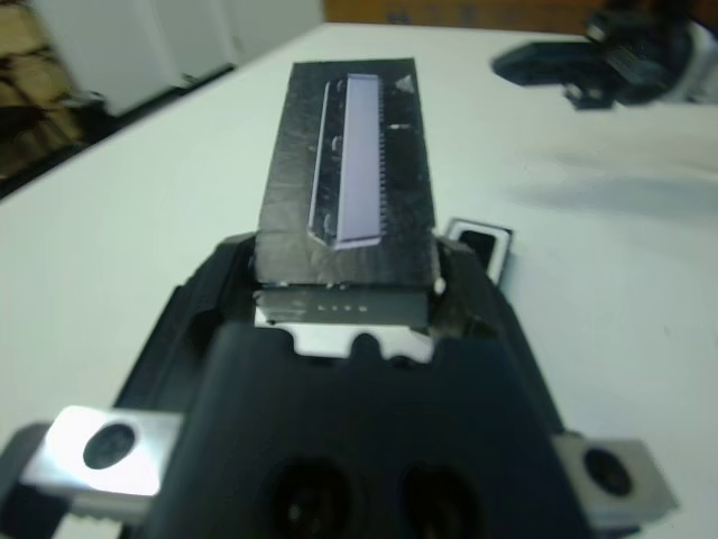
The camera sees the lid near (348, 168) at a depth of 113 mm.
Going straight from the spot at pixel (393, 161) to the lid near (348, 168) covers 16 mm.
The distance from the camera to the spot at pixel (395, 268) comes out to 92 mm.
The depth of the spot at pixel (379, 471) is 41 mm.
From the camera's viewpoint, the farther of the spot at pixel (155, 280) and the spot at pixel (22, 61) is the spot at pixel (22, 61).
